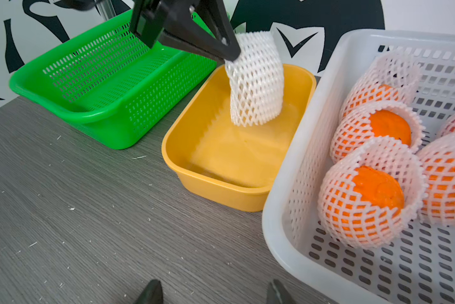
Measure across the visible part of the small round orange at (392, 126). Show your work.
True span ≈ 4.8 cm
Edges: (369, 119), (411, 132)
Span in pixels = √((411 - 369)² + (132 - 119)²) = 44 px
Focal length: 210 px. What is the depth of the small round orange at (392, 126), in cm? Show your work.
Distance = focal length × true span / span in pixels = 210 × 4.8 / 44 = 22.9 cm
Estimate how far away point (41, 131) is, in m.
0.43
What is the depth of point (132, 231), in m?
0.27
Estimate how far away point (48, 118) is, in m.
0.46
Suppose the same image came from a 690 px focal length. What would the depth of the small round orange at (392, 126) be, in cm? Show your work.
Distance = focal length × true span / span in pixels = 690 × 4.8 / 44 = 75.3 cm
